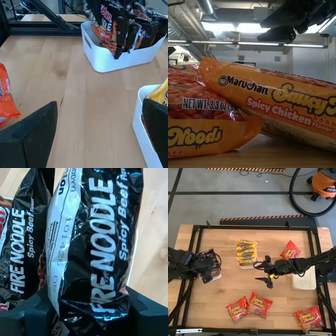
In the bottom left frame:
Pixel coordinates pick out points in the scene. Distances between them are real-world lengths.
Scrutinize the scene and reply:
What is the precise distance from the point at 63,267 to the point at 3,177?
0.648 ft

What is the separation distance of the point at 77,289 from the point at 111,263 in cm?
1.7

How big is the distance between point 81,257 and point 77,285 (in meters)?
0.01

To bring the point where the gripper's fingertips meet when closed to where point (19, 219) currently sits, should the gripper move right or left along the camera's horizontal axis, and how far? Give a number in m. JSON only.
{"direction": "left", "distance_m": 0.038}

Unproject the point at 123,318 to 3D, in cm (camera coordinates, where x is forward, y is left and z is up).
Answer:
(6.4, -1.6, -2.8)

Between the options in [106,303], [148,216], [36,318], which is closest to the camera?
[36,318]

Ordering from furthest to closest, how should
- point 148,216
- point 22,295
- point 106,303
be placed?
point 148,216
point 22,295
point 106,303

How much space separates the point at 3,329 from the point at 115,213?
2.13 inches

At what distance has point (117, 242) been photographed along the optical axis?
2.48 inches

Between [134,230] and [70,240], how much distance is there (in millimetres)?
29

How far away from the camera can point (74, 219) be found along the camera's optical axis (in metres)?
0.06

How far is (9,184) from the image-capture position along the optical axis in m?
0.20

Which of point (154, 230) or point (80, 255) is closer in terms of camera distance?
point (80, 255)

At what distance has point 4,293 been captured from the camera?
0.09 meters

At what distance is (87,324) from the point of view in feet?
0.20

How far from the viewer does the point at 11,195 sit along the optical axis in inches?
7.73

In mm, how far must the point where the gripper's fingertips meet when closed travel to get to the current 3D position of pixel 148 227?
155

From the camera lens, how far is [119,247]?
2.50 inches

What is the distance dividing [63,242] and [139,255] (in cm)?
18.4

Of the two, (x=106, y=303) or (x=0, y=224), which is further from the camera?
(x=0, y=224)

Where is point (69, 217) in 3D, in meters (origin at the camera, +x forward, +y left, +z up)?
(0.061, 0.006, 0.014)

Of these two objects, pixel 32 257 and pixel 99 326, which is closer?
pixel 99 326

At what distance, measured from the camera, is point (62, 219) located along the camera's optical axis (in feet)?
0.20

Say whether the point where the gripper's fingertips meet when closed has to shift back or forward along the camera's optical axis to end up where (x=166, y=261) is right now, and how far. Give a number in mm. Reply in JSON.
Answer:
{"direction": "forward", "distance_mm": 120}

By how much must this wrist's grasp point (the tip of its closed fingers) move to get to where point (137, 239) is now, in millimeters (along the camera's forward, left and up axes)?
(113, -76, 38)

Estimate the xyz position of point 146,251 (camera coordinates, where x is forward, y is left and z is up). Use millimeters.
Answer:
(225, -88, 0)

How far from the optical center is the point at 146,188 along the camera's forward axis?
218mm
